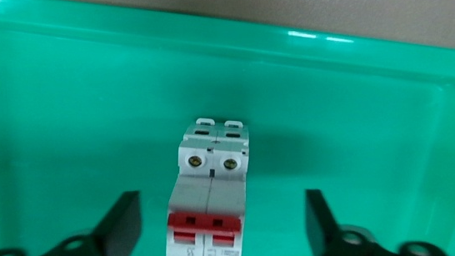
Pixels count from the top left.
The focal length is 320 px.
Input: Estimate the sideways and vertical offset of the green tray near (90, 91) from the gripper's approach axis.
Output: 3.3 inches left; 1.9 inches up
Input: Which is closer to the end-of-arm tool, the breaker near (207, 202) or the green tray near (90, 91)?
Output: the breaker
